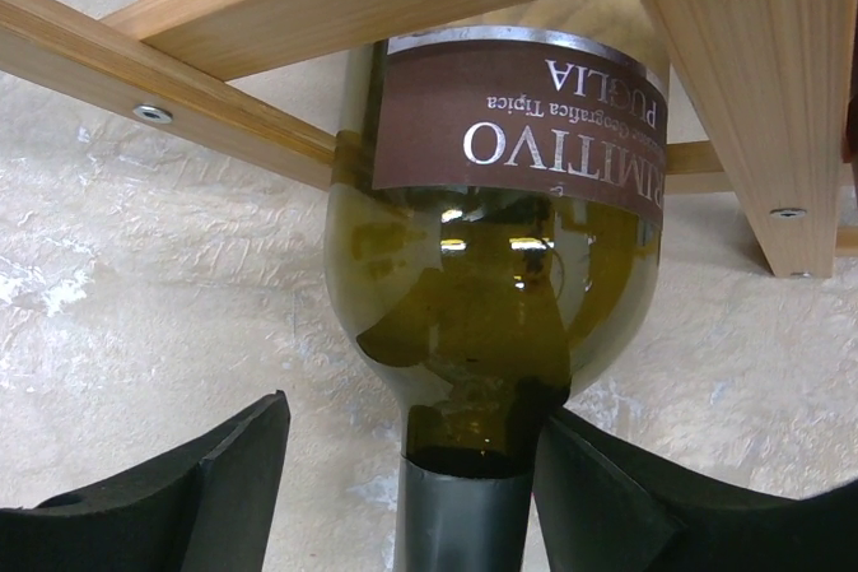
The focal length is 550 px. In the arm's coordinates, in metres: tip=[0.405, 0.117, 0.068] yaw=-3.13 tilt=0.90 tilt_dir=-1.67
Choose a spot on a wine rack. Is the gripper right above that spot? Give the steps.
Wine rack: pixel (234, 18)
Spot straight below the gripper: (403, 409)
Gap right in the image ≈ -0.037 m
Gap up in the image ≈ 0.067 m
Image right, in the arm's axes = (cos(yaw), sin(yaw)) = (cos(-3.13), sin(-3.13)) = (-1.000, -0.012)
Image up, in the arm's axes = (-sin(yaw), cos(yaw)) = (0.012, -1.000)
Move = gap right × image right + gap up × image up = -0.037 × (-1.000, -0.012) + 0.067 × (0.012, -1.000) = (0.038, -0.067) m
Goal = tip + move = (0.405, 0.117) + (0.038, -0.067) = (0.443, 0.050) m
Distance to move = √(0.038² + (-0.067)²) = 0.077 m
Lined up (within 0.02 m)? 0.077 ≥ 0.02, so no
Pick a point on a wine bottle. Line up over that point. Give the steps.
Wine bottle: pixel (494, 237)
Spot straight below the gripper: (403, 409)
Gap right in the image ≈ 0.008 m
Gap up in the image ≈ 0.034 m
Image right, in the arm's axes = (cos(yaw), sin(yaw)) = (cos(-3.13), sin(-3.13)) = (-1.000, -0.012)
Image up, in the arm's axes = (-sin(yaw), cos(yaw)) = (0.012, -1.000)
Move = gap right × image right + gap up × image up = 0.008 × (-1.000, -0.012) + 0.034 × (0.012, -1.000) = (-0.008, -0.034) m
Goal = tip + move = (0.405, 0.117) + (-0.008, -0.034) = (0.397, 0.083) m
Distance to move = √((-0.008)² + (-0.034)²) = 0.035 m
Lined up before the move (within 0.02 m)? 0.035 ≥ 0.02, so no
